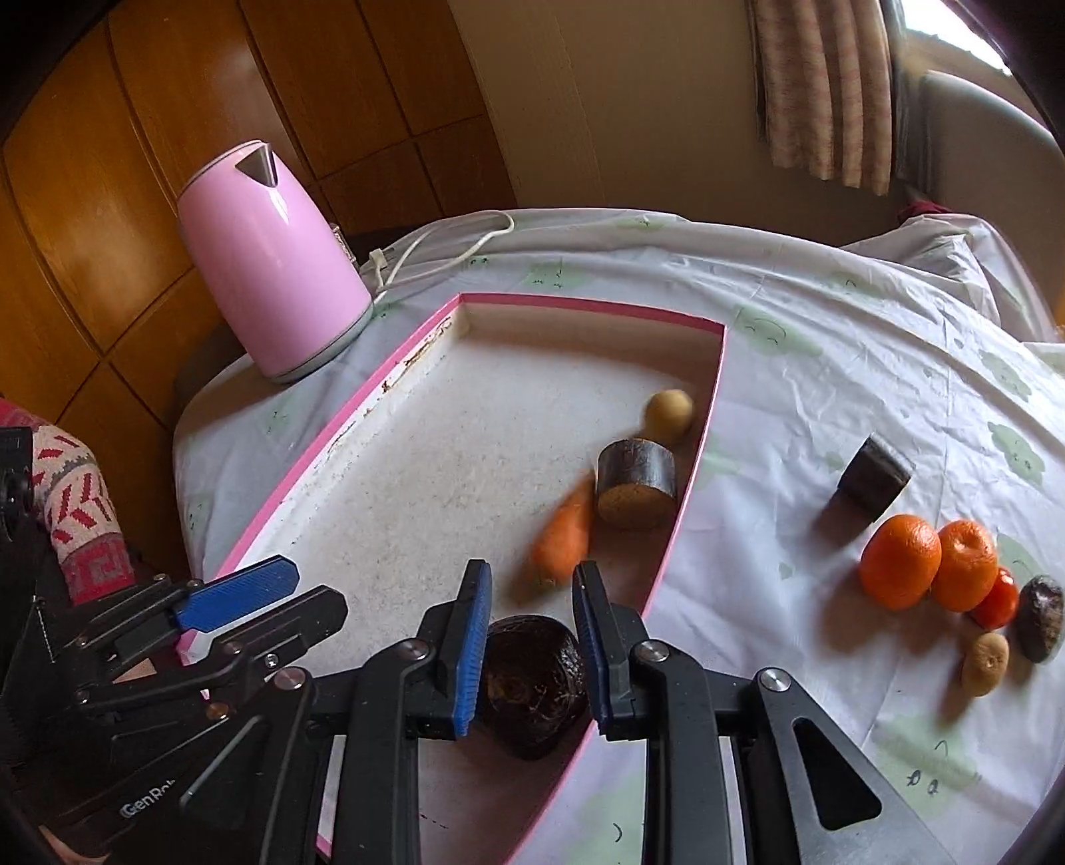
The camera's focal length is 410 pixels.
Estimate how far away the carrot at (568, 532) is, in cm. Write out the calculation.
True size ~ 1.8 cm
Edge pixels: (549, 519), (588, 545)
Size in the image = sqrt((588 - 549)**2 + (545 - 519)**2) = 47 px
Distance from the camera = focal length * true size / size in the image = 410 * 1.8 / 47 = 15.7 cm
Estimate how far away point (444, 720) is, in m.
0.063
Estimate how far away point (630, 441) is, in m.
0.157
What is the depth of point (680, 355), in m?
0.219
